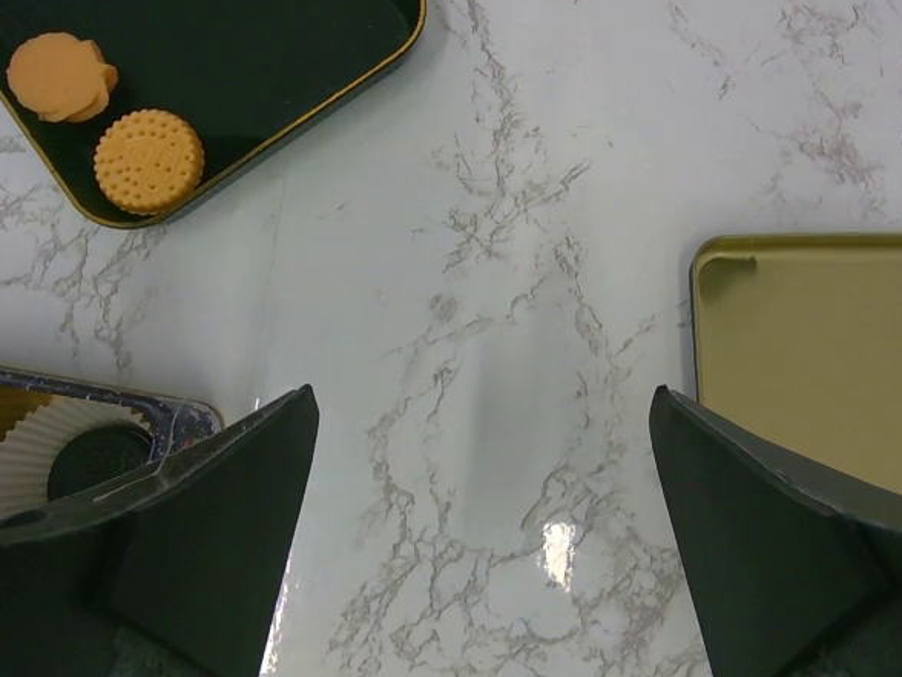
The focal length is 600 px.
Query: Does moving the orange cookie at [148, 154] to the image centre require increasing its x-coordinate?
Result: Yes.
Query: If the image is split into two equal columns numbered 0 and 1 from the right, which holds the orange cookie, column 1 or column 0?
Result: Column 1.
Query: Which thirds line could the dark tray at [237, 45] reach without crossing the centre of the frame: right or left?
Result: Left.
